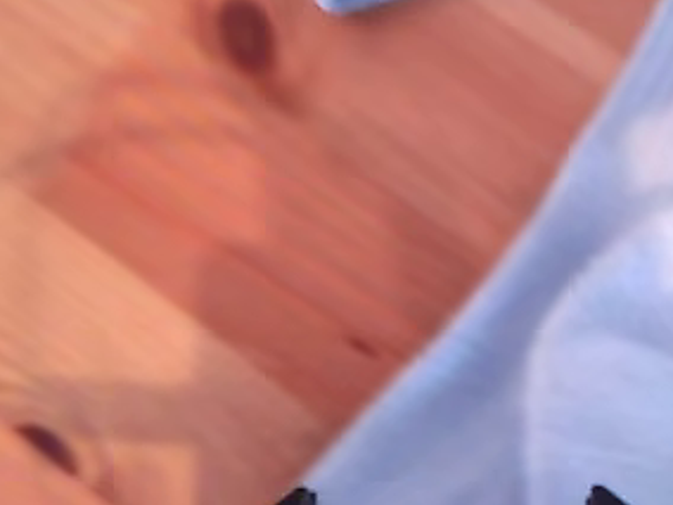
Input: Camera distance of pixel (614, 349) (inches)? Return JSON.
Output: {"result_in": 6.8}
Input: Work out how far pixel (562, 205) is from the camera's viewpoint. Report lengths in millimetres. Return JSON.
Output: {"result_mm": 191}
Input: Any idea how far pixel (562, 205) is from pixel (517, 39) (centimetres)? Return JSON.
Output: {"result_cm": 3.5}
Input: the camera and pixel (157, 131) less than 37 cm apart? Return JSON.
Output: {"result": true}
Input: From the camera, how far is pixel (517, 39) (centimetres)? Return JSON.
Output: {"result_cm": 20.4}
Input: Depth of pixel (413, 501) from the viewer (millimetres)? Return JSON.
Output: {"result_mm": 182}
